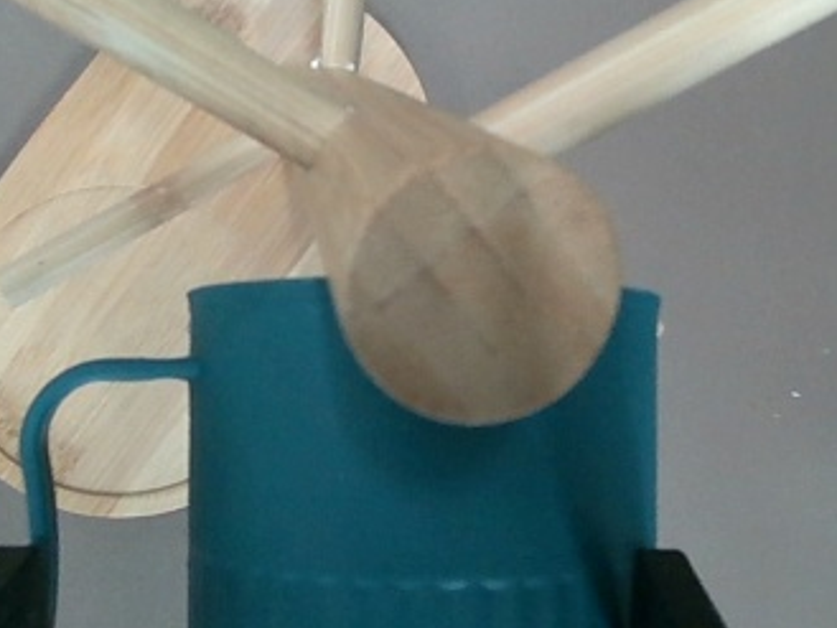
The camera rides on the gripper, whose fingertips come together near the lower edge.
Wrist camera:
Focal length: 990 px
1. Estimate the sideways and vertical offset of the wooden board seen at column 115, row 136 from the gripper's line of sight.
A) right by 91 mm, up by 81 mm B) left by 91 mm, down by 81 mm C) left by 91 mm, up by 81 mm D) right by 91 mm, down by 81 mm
C
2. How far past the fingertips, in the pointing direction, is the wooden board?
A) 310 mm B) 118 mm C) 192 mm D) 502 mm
C
